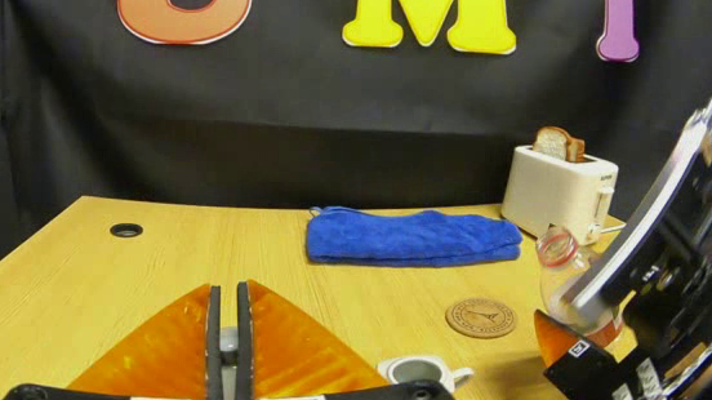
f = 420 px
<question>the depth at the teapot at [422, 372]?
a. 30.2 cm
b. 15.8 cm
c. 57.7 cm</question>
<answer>a</answer>
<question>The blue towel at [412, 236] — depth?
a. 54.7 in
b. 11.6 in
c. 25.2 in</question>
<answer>c</answer>
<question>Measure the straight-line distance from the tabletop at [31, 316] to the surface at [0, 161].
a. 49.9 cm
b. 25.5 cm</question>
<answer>a</answer>
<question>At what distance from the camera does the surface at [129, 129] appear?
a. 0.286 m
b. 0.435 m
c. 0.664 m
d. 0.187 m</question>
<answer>c</answer>
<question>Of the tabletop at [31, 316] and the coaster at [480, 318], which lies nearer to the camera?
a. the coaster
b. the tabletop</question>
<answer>b</answer>
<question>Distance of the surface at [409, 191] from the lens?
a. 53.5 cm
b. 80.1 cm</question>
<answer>b</answer>
